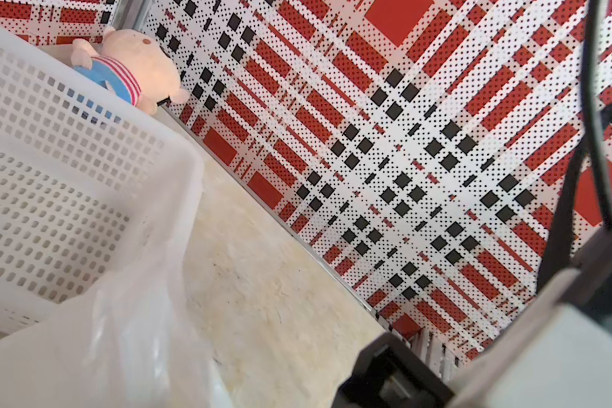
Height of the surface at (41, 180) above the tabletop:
0 centimeters.
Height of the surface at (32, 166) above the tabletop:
0 centimeters.
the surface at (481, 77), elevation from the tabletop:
33 centimeters.
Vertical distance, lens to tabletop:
38 centimeters.
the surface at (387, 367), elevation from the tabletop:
29 centimeters.
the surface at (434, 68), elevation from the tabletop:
30 centimeters.
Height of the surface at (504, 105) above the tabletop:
33 centimeters.
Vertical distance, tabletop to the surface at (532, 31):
41 centimeters.
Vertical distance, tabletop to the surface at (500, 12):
40 centimeters.
